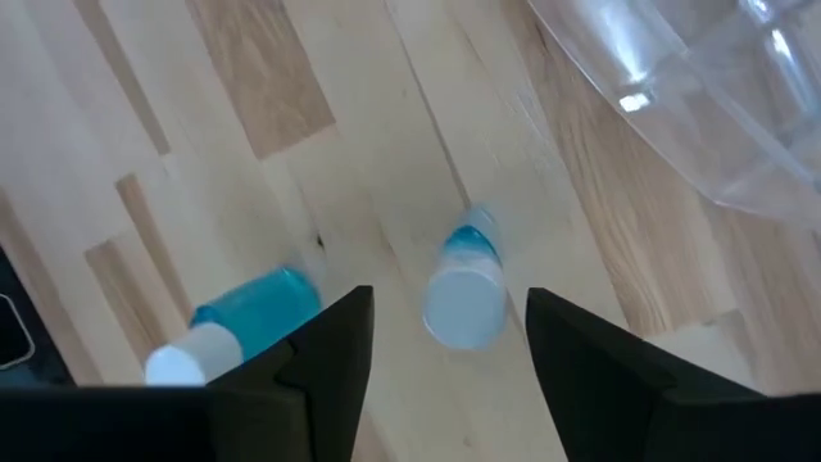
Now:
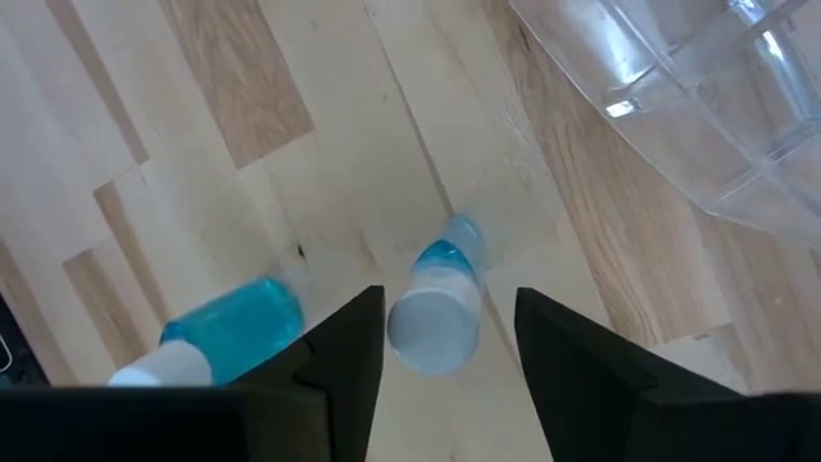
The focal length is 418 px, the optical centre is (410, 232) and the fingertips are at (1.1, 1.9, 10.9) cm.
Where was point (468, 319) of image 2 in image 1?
[496, 297]
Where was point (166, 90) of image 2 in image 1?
[188, 84]
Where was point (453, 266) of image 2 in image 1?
[478, 249]
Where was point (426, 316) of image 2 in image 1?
[455, 293]
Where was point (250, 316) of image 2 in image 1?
[274, 302]
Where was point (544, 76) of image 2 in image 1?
[559, 71]
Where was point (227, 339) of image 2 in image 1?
[255, 322]
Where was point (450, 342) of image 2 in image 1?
[479, 317]
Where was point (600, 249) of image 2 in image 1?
[613, 239]
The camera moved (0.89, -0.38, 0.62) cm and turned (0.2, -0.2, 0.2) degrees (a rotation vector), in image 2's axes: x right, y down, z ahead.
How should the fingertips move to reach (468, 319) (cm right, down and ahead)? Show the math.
Match in image 1: (496, 297)
Lens distortion: small
Without the rotation = (496, 297) rotated by (-0.2, 0.2, -0.2) degrees = (498, 298)
Disparity in x = 498 − 468 = 30 px
Pixels from centre = 498 − 410 = 88 px
Depth = (focal length × move right − pixels from centre × move ahead) / disparity = (418 × 0.89 − 88 × 0.62) / 30 = (372.02 − 54.56) / 30 = 317.46 / 30 = 10.6 cm
Right of the camera = (x − centre x) × depth / focal length = (468 − 410) × 10.6 / 418 = 1.5 cm
Down from the camera = (y − centre y) × depth / focal length = (319 − 232) × 10.6 / 418 = 2.2 cm
Offset = (right, down, depth) − fingertips = (1.5, 2.2, 10.6) − (1.1, 1.9, 10.9) = (0.4, 0.3, -0.3) cm
Would closing now pinch that exact spot? yes
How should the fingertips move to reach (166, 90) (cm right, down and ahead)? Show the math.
Match in image 1: (188, 84)
Lens distortion: small
Without the rotation = (188, 84) rotated by (-0.2, 0.2, -0.2) degrees = (190, 87)
Disparity in x = 190 − 166 = 24 px
Pixels from centre = 190 − 410 = -220 px
Depth = (focal length × move right − pixels from centre × move ahead) / disparity = (418 × 0.89 − (-220) × 0.62) / 24 = (372.02 − (-136.4)) / 24 = 508.42 / 24 = 21.2 cm
Right of the camera ≈ -12.5 cm
Down from the camera ≈ -7.3 cm
Offset = (right, down, depth) − fingertips = (-12.5, -7.3, 21.2) − (1.1, 1.9, 10.9) = (-13.6, -9.2, 10.3) cm
Would closing now pinch that exact spot? no
